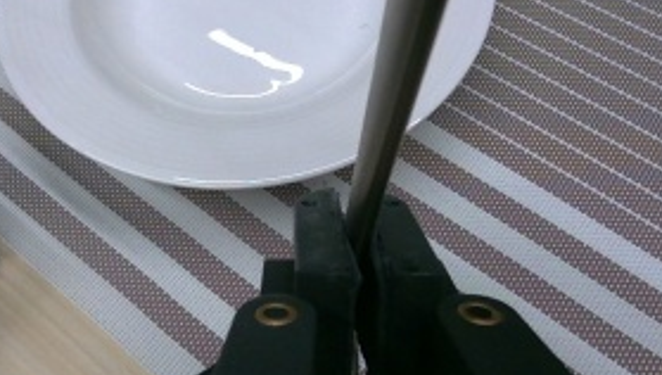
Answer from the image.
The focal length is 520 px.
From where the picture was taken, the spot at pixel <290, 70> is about 228 mm away.
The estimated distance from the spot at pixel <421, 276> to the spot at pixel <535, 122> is 177 mm.
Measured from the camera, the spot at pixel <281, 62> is 229 mm away.
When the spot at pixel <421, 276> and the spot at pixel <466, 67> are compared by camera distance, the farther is the spot at pixel <466, 67>.
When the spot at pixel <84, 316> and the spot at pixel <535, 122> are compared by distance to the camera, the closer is the spot at pixel <84, 316>.
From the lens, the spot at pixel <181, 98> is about 219 mm away.
